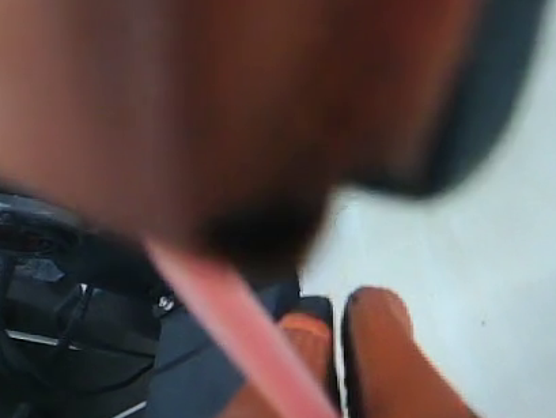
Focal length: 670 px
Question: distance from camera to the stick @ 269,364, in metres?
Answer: 0.077 m from the camera.

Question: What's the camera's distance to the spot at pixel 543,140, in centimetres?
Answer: Somewhere near 32.9 cm.

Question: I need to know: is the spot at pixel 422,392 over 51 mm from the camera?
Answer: yep

